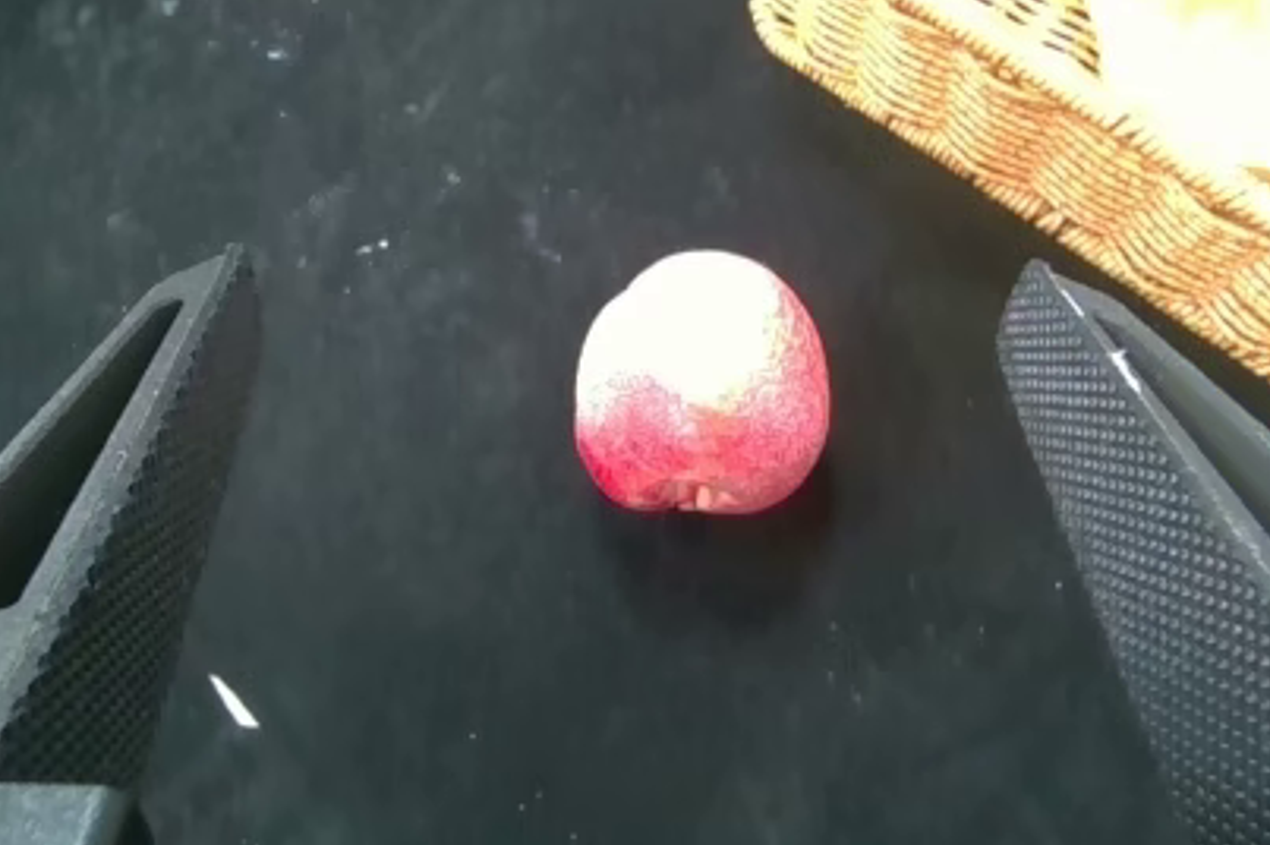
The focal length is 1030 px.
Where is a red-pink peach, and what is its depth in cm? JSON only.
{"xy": [704, 379], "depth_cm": 25.0}
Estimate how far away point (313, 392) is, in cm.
33.8
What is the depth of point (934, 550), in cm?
28.7
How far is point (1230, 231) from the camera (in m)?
0.250
